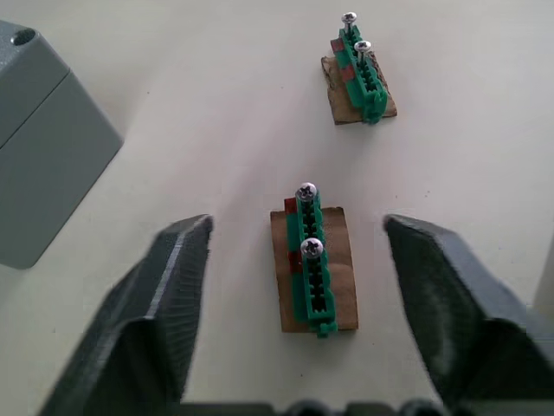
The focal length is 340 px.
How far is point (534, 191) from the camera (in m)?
0.119
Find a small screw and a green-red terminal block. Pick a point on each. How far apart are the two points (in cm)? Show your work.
Small screw: at (310, 247), depth ≈ 10.6 cm
Green-red terminal block: at (368, 95), depth ≈ 13.5 cm
Difference in the image plane ≈ 6.2 cm
Depth difference = 13.5 − 10.6 = 2.9 cm
Total distance = √(difference in the image plane² + depth difference²) = √(6.2² + 2.9²) = 6.8 cm
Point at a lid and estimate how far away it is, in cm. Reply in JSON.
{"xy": [31, 68], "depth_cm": 11.1}
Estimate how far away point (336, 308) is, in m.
0.106
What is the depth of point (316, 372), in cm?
10.5
